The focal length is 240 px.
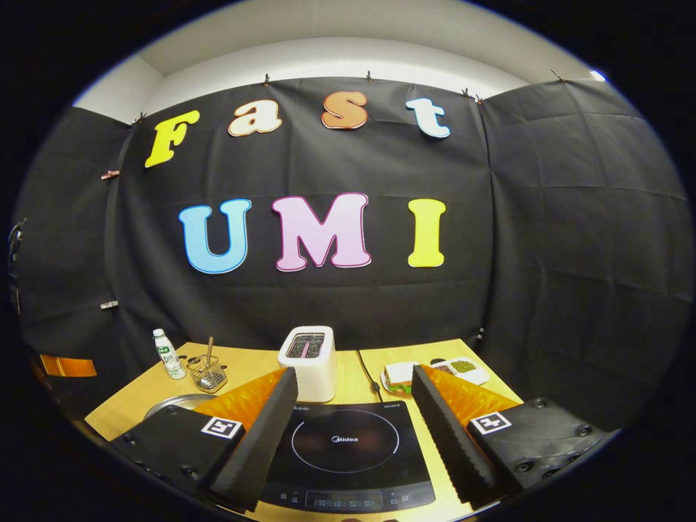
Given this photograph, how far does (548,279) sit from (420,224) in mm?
615

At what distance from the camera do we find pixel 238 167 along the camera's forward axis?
0.81m

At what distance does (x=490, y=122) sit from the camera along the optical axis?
0.78m

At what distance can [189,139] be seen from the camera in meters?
0.74

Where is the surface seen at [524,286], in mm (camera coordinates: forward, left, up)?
(789, -770, -121)

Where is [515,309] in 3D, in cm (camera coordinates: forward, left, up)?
(83.6, -76.5, -24.5)

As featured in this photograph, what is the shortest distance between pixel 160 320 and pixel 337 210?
3.319ft

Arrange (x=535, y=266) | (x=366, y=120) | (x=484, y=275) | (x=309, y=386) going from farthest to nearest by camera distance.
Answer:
(x=484, y=275) → (x=366, y=120) → (x=535, y=266) → (x=309, y=386)

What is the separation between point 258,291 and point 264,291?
2.6 centimetres

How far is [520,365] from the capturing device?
0.75m

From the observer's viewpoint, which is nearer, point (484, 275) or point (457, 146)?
point (457, 146)

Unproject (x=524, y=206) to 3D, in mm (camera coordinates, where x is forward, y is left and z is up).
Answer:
(745, -747, 272)

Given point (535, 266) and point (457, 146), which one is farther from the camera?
point (457, 146)

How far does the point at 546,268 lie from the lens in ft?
2.22

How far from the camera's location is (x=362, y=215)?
0.89 m

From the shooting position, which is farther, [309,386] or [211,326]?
[211,326]

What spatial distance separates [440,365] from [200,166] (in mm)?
1261

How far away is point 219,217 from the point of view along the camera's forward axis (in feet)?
2.72

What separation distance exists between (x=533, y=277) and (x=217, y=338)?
4.634ft

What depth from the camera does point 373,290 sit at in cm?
93.4

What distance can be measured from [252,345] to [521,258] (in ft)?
4.16

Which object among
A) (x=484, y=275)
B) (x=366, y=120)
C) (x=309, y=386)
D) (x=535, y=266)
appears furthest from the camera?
(x=484, y=275)

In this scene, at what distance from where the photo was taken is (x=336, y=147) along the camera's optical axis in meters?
0.84
